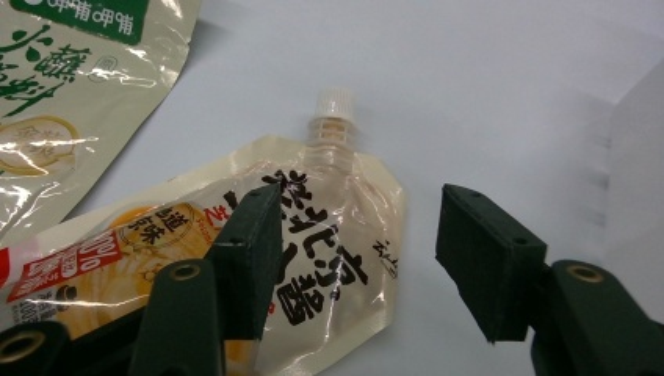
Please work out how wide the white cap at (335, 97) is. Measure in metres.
0.017 m

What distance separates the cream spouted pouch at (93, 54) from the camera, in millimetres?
171 mm

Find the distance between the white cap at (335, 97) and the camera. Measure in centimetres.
17.7 cm

